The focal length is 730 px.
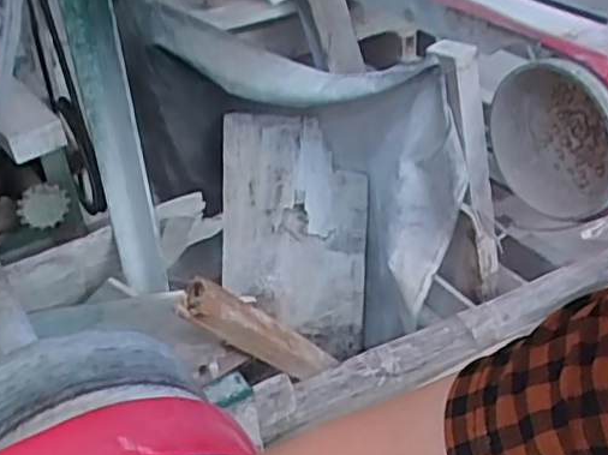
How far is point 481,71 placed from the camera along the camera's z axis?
1240 mm

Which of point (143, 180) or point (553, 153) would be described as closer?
point (143, 180)

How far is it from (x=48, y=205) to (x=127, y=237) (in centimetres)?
12.6

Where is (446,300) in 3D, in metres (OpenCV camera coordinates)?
(0.281, 0.145, 1.421)

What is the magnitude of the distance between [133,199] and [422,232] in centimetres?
55.4

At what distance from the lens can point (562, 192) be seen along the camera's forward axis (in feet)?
4.304

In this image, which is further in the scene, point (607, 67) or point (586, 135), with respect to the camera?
point (586, 135)

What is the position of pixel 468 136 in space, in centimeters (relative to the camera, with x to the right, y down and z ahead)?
(28.5, -15.8, 125.1)

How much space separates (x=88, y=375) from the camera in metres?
0.604

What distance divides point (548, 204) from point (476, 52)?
319 mm

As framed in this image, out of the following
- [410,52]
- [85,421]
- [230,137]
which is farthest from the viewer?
[410,52]

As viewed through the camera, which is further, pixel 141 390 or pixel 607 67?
pixel 607 67

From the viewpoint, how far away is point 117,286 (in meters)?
1.109

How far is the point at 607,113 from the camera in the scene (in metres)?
1.100

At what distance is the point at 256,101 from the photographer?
4.710 ft

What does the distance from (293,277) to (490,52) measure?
0.603 metres

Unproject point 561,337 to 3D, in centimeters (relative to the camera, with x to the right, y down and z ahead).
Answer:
(10.0, 4.3, 27.7)

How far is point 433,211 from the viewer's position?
132.6 cm

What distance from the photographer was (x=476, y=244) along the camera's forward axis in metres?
1.378

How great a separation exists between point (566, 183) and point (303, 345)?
567 millimetres

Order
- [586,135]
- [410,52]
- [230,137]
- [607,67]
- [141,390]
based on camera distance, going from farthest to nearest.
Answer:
1. [410,52]
2. [230,137]
3. [586,135]
4. [607,67]
5. [141,390]

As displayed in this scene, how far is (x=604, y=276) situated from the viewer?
1256 millimetres

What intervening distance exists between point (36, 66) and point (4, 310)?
1.811ft
